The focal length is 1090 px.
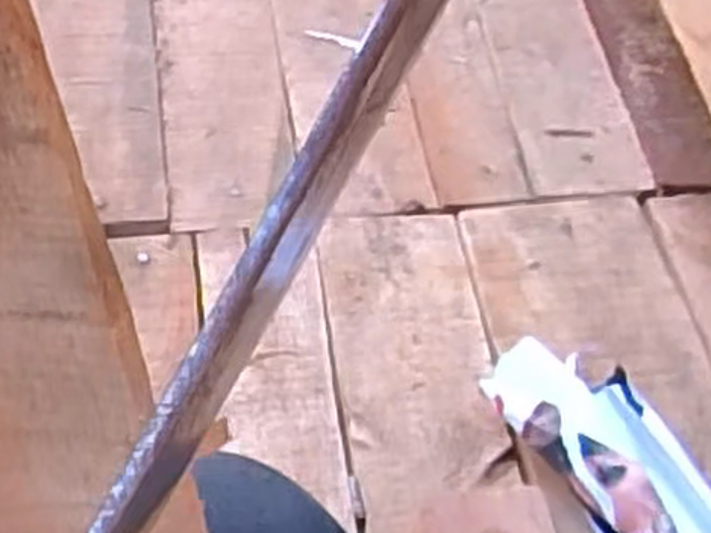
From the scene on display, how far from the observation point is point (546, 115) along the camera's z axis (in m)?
0.764

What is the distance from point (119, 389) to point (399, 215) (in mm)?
503

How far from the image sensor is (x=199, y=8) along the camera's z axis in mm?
812

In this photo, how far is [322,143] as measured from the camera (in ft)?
0.646

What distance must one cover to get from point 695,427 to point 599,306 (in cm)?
9.1

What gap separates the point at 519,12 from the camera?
82.1 cm

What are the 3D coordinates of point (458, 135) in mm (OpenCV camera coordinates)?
(67, -87, 750)

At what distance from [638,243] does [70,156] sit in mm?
584

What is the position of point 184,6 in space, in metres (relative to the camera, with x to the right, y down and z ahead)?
(-0.128, -0.191, 0.812)

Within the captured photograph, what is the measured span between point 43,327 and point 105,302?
0.016m

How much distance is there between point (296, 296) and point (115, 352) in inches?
18.03

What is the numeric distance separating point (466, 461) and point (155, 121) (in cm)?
31.4

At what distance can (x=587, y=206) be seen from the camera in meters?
0.716

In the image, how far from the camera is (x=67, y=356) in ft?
0.659

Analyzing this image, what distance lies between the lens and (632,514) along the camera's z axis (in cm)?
53.8

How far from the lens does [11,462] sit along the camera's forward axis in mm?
227

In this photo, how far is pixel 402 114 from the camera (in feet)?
2.470

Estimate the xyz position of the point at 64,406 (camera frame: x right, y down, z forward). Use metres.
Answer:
(-0.059, 0.028, 0.214)
